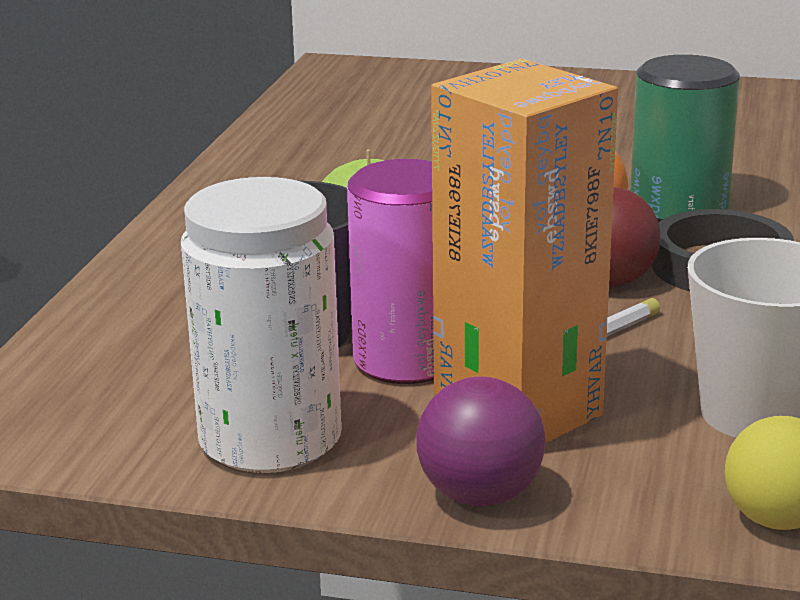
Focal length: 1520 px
**Question:** What's the distance from my viewpoint to the spot at pixel (88,25)? Roughly is fine. Write numbers in words.
**Answer:** four hundred fifteen centimetres

**Question:** distance from camera to the box at (524,234)? Roughly is fine. Write numbers in words.
**Answer:** seventy-eight centimetres

**Question:** distance from the spot at pixel (621,139) to the spot at pixel (88,25)? Roughly is fine. Write numbers in words.
**Answer:** three hundred ten centimetres

**Question:** Estimate the camera's range to the can at (392,270). Roughly is fine. Write numbers in words.
**Answer:** eighty-seven centimetres

**Question:** Are the camera and the ball at (480,441) separated by more than 200 centimetres? (Y/N)
**Answer:** N

**Question:** Find the depth of the spot at pixel (265,381). Roughly is fine. Write numbers in words.
**Answer:** seventy-nine centimetres

**Question:** Less than 38 centimetres from the camera: is that where the spot at pixel (721,247) is? (Y/N)
**Answer:** N

**Question:** The spot at pixel (452,483) is how far from the camera? Roughly is fine. Write numbers in words.
**Answer:** seventy-six centimetres

